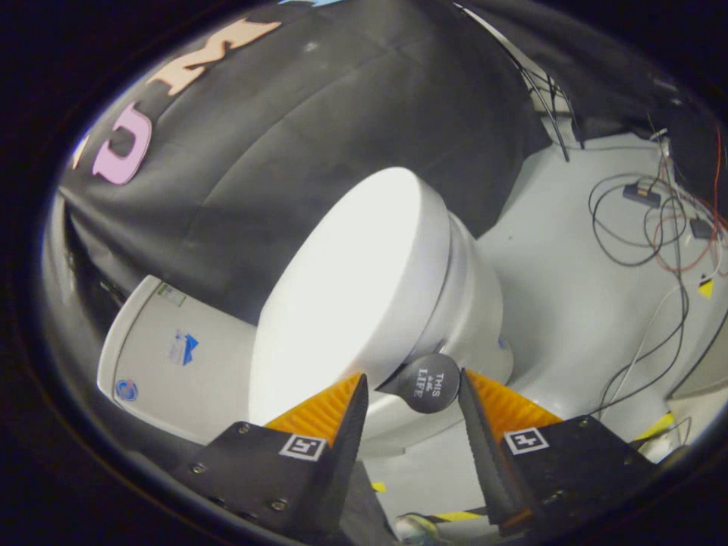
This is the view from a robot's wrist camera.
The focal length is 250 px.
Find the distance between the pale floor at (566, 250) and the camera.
40.7 cm.
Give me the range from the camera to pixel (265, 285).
75.7 cm.
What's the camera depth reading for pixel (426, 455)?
33.7 cm.
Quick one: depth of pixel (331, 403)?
10.1 cm.
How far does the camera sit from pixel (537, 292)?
42.0 cm.
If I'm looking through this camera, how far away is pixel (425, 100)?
44.1 cm.
